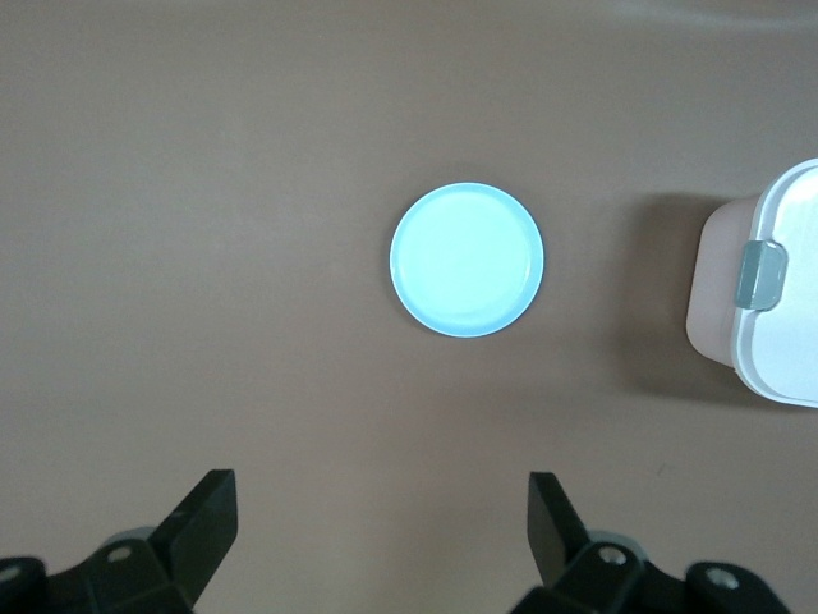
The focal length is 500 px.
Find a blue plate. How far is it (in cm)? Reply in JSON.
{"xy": [468, 260], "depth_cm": 61.1}
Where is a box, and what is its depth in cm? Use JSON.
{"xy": [767, 301], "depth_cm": 46.5}
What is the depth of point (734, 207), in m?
0.542
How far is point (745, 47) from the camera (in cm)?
59.7
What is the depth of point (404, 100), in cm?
59.8
